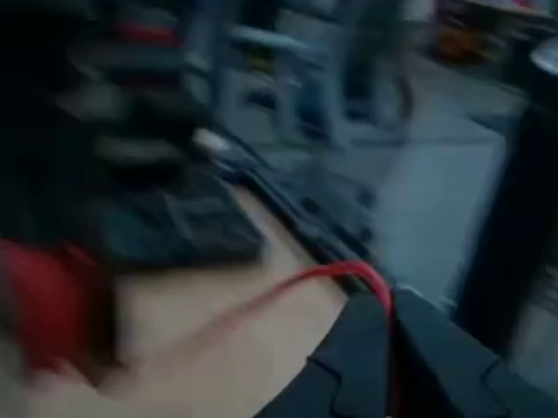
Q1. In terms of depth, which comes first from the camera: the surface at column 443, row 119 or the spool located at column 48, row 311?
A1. Of the surface at column 443, row 119 and the spool located at column 48, row 311, the camera is closer to the spool located at column 48, row 311.

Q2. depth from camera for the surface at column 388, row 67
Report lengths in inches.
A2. In camera coordinates, the surface at column 388, row 67 has a depth of 81.5 inches.

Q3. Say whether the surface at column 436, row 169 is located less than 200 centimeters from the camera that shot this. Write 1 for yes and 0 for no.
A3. 0

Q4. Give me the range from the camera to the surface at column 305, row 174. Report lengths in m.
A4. Relative to the camera, the surface at column 305, row 174 sits at a depth of 2.381 meters.

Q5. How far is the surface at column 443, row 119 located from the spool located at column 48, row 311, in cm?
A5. The surface at column 443, row 119 and the spool located at column 48, row 311 are 417.8 centimeters apart.

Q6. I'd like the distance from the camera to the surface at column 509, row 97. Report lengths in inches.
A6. The depth of the surface at column 509, row 97 is 189.5 inches.

